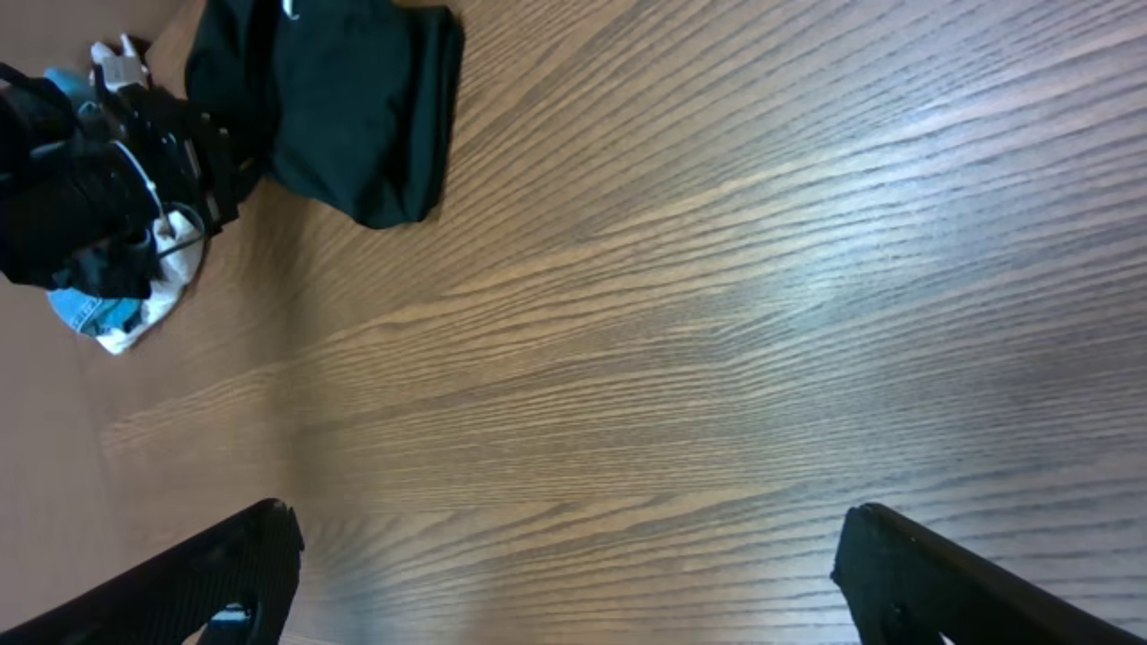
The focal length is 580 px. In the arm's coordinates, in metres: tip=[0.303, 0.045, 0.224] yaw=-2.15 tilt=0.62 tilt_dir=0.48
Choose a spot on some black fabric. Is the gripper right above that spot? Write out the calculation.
Black fabric: at (328, 86)
Spot straight below the gripper: (814, 335)
Gap right in the image ≈ -0.340 m
Gap up in the image ≈ 0.155 m
Image right, in the arm's axes = (cos(yaw), sin(yaw)) = (cos(-2.15), sin(-2.15)) = (-0.547, -0.837)
Image up, in the arm's axes = (-sin(yaw), cos(yaw)) = (0.837, -0.547)
Move = gap right × image right + gap up × image up = -0.340 × (-0.547, -0.837) + 0.155 × (0.837, -0.547) = (0.316, 0.200) m
Goal = tip + move = (0.303, 0.045) + (0.316, 0.200) = (0.619, 0.245) m
Distance to move = √(0.316² + 0.200²) = 0.374 m
Lined up (within 0.02 m)? 0.374 ≥ 0.02, so no
